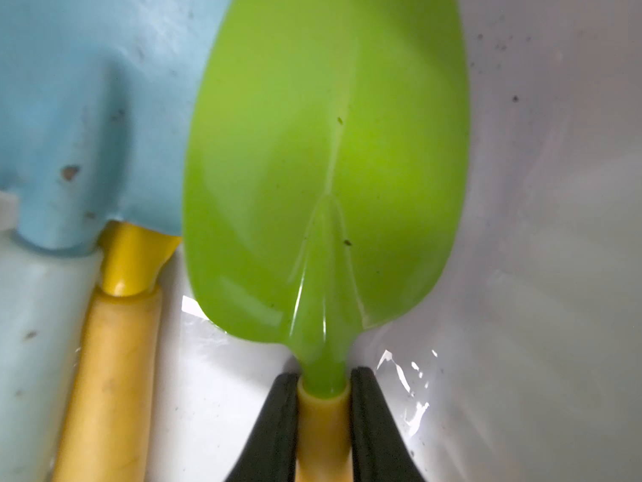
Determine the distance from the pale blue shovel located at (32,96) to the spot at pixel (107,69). Approximately 1.5 centimeters.
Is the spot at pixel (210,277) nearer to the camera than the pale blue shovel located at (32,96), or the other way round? The pale blue shovel located at (32,96).
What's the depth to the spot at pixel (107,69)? Approximately 5.6 centimeters.
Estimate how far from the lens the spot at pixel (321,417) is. Approximately 7.8 centimeters.
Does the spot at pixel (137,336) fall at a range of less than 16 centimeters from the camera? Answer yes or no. Yes.
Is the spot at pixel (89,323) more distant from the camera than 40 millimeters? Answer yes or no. Yes.
